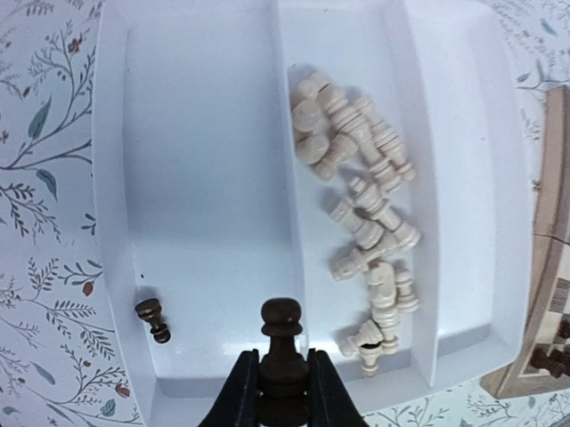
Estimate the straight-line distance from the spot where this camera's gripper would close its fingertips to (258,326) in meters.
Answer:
0.087

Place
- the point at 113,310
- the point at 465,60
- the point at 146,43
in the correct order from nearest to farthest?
the point at 113,310 < the point at 146,43 < the point at 465,60

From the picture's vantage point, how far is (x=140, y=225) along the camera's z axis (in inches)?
6.63

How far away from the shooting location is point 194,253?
17.2 cm

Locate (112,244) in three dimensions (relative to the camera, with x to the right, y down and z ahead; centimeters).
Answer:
(-9.1, 1.9, 14.6)

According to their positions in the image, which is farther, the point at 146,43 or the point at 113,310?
the point at 146,43

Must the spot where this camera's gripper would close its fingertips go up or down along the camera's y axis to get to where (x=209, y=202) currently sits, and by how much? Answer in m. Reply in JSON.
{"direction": "up", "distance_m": 0.056}

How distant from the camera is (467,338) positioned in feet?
0.635

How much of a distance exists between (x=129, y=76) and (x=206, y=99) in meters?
0.056

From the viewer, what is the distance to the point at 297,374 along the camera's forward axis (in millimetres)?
75

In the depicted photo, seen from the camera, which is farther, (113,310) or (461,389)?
(461,389)

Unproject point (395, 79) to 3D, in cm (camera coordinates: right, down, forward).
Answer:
(7.5, -8.6, 17.9)

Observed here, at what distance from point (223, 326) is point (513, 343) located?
0.212 m

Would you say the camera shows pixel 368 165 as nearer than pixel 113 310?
No

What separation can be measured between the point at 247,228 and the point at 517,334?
0.210 m

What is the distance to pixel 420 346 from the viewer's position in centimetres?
17.5

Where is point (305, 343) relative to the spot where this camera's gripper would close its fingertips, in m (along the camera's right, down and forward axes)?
(0.014, 0.032, 0.082)

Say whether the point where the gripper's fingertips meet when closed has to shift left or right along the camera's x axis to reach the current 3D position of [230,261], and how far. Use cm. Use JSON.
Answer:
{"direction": "left", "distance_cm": 3.1}

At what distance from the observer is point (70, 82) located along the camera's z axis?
0.532 ft

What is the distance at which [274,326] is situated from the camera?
0.257 feet

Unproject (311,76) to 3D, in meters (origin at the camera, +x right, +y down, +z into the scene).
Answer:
(0.017, -0.080, 0.170)

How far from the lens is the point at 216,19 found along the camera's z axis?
16.8cm

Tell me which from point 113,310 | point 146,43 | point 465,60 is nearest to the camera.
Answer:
point 113,310

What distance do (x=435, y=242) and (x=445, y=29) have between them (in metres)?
0.163

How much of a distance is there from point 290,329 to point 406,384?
14.7 cm

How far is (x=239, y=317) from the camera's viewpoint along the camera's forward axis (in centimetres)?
17.6

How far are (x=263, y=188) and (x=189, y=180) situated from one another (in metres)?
0.043
